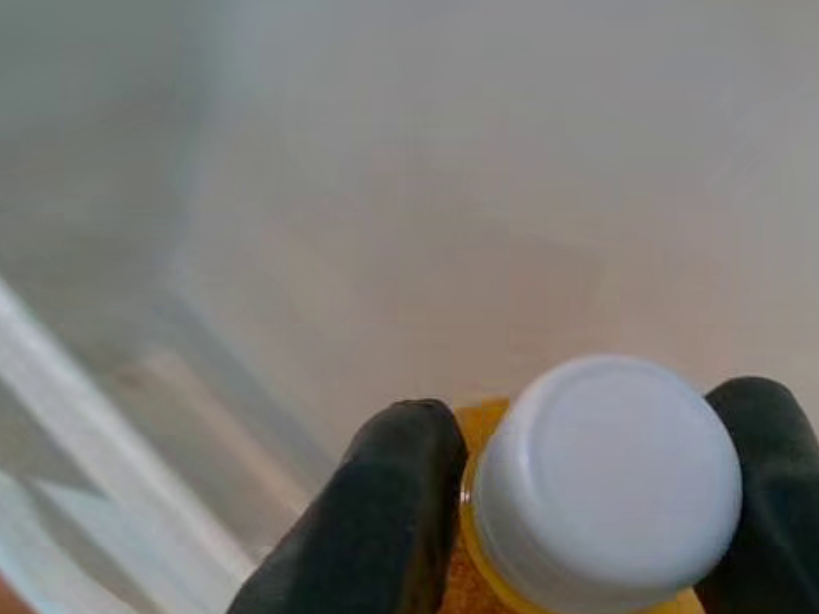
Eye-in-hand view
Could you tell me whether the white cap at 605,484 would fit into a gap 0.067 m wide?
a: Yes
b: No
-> a
